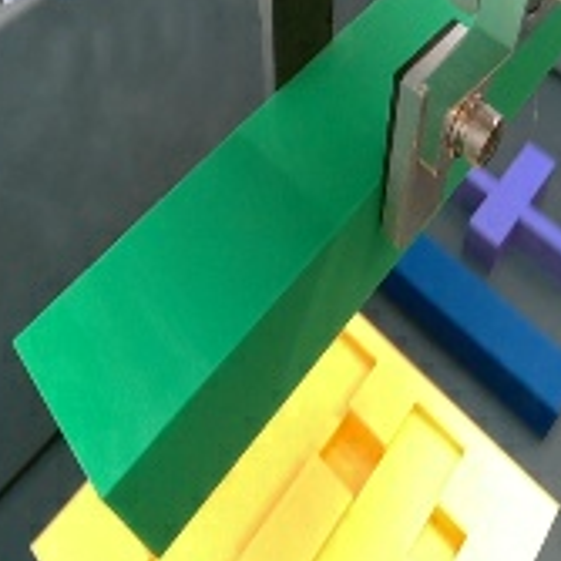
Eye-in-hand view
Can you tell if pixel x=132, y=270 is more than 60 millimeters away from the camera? Yes
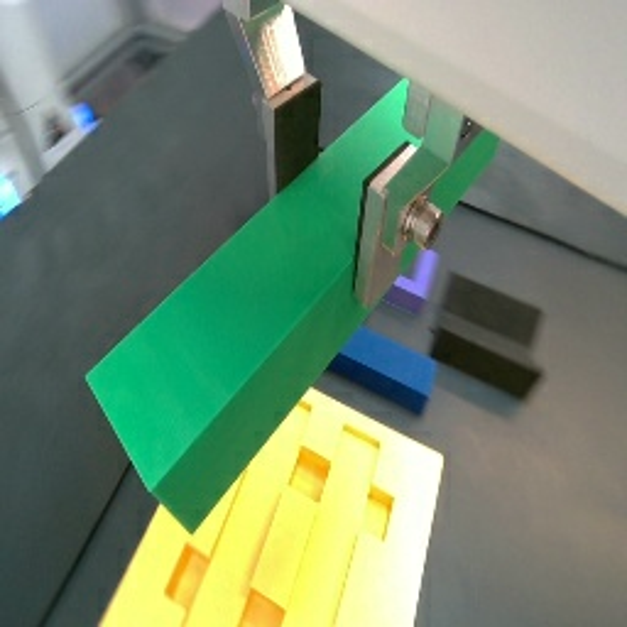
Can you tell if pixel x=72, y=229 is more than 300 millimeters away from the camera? Yes
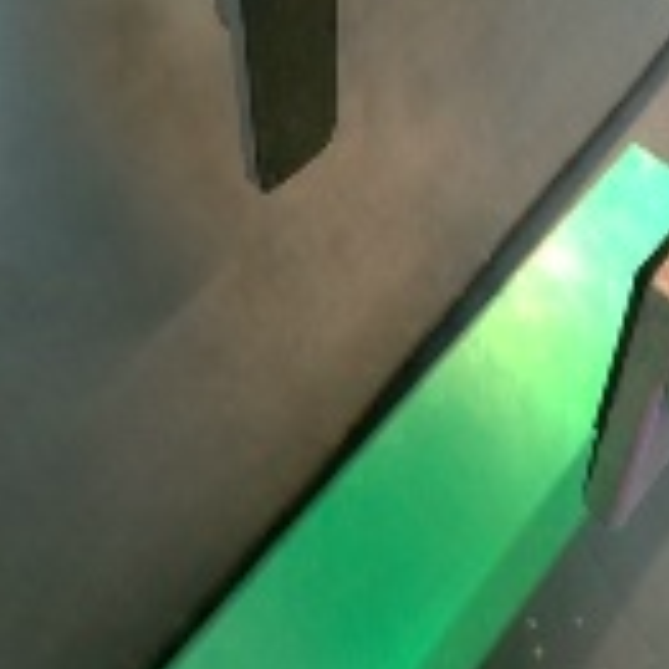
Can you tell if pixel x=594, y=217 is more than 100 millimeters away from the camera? Yes
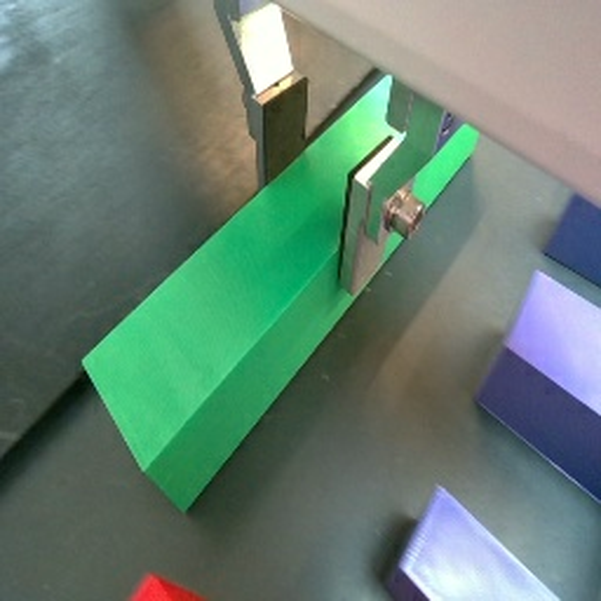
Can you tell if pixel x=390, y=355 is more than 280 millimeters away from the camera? No
